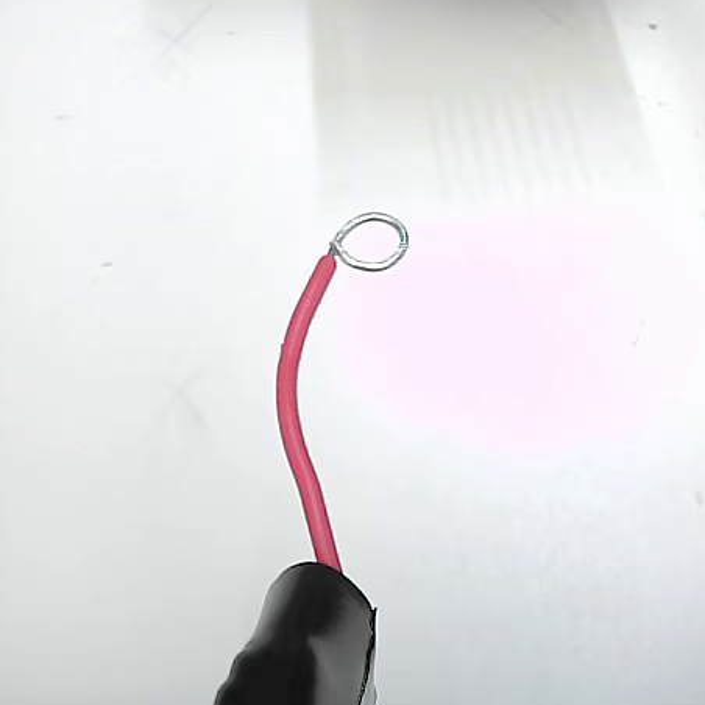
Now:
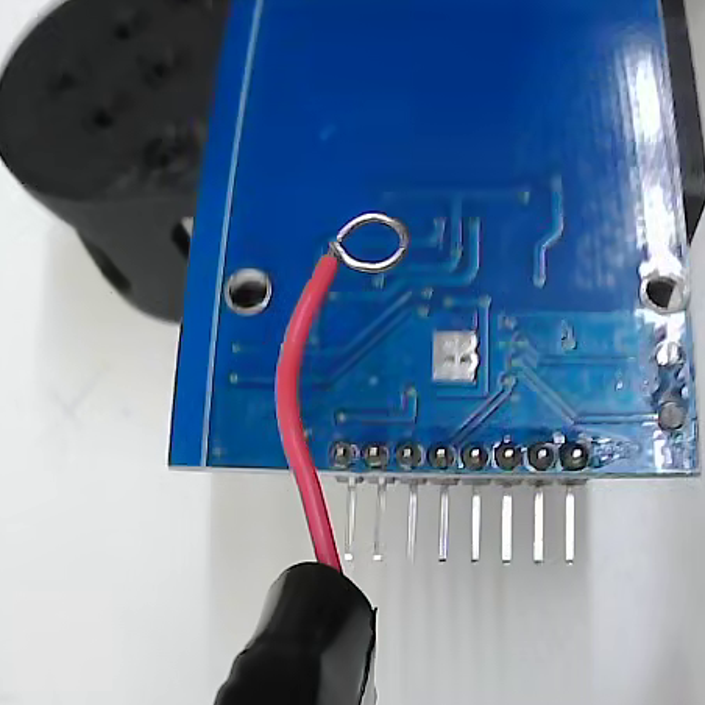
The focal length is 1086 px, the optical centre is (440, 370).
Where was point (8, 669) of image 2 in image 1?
[117, 228]
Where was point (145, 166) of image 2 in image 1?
out of view
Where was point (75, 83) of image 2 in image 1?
out of view
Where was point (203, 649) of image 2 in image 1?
[312, 177]
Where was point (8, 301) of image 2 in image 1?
out of view
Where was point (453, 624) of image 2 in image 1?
[526, 138]
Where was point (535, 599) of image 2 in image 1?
[588, 120]
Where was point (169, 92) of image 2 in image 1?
out of view
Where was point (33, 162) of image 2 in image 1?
out of view
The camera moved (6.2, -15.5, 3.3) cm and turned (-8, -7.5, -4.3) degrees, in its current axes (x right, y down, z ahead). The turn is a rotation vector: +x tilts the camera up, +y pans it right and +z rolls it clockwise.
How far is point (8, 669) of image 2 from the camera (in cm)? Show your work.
Match in image 1: (117, 228)
Lens distortion: too large to triangulate
Depth ≈ 23.8 cm
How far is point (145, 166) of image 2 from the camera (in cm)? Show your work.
Match in image 1: out of view, so can't triangulate
Depth ≈ 20.0 cm
